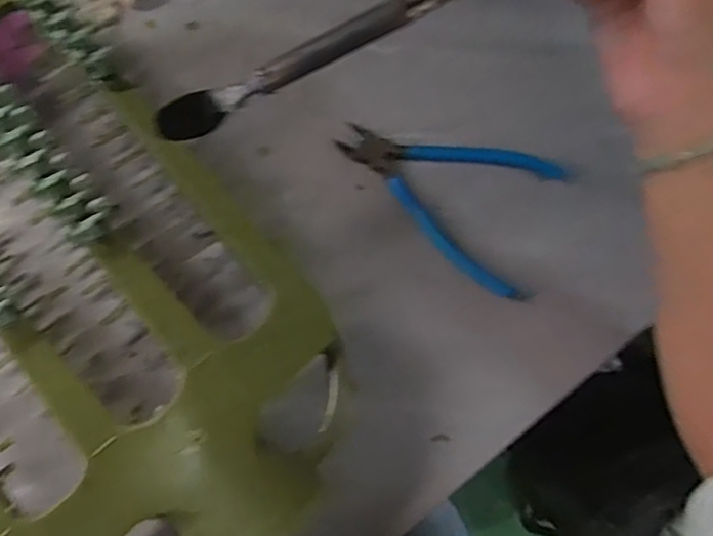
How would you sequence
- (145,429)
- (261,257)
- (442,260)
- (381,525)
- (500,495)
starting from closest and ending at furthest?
(145,429) → (261,257) → (381,525) → (442,260) → (500,495)

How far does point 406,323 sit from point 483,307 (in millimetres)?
49

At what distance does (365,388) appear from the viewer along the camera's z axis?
1.331ft

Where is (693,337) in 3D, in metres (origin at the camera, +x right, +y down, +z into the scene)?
(0.165, 0.034, 0.371)

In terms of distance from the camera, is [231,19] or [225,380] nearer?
[225,380]

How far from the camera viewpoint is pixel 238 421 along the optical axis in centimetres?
32.1

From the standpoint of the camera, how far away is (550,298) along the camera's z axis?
43.8cm

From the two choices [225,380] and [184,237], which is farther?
[184,237]

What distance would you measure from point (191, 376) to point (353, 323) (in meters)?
0.131

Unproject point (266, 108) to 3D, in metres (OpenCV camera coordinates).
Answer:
(-0.064, -0.110, 0.433)

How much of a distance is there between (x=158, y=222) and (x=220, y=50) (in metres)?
0.146

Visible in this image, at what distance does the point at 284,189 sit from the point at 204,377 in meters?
0.159

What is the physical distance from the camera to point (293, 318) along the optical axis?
1.147 feet

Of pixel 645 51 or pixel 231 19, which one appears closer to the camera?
pixel 645 51

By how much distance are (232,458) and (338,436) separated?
94 mm

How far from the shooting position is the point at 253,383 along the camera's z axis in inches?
13.08

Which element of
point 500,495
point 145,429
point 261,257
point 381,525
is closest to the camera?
point 145,429

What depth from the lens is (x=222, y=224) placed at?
1.157 feet

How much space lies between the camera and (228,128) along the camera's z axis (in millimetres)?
431

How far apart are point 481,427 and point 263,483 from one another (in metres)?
0.150

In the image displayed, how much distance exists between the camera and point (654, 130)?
34.2 cm

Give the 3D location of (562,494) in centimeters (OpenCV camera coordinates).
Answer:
(23.9, 27.3, 86.8)

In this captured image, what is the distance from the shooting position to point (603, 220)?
469mm
